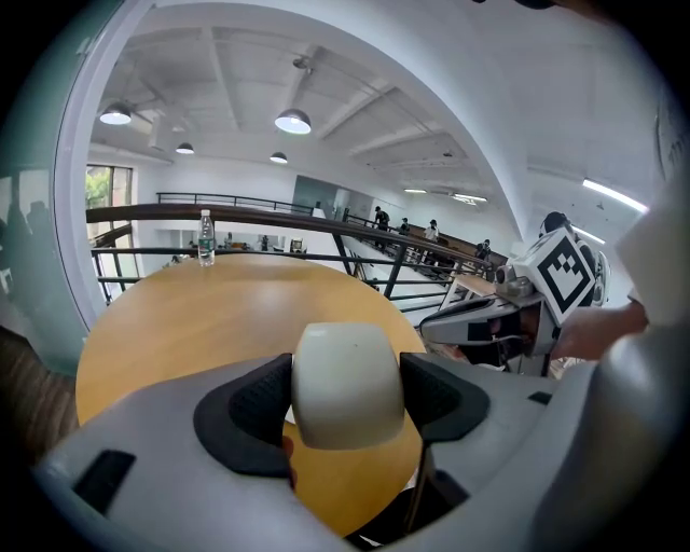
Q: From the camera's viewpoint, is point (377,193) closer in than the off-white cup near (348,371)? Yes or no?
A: no
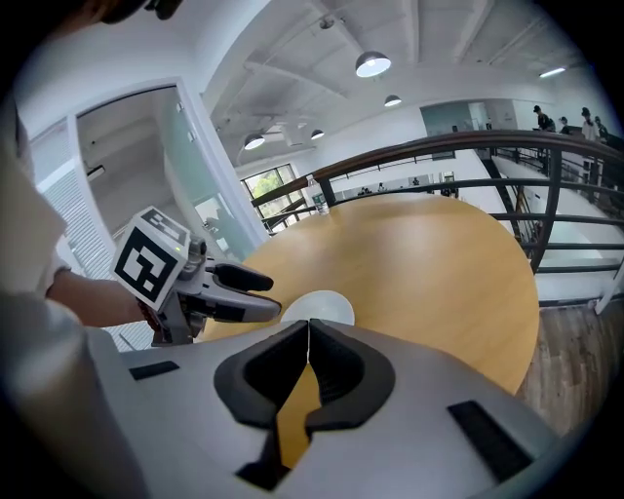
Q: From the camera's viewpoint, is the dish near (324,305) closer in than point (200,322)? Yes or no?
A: no
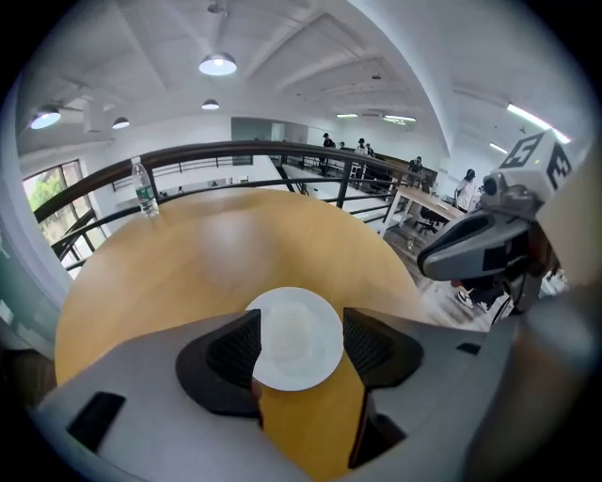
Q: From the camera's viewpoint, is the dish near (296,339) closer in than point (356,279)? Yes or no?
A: yes
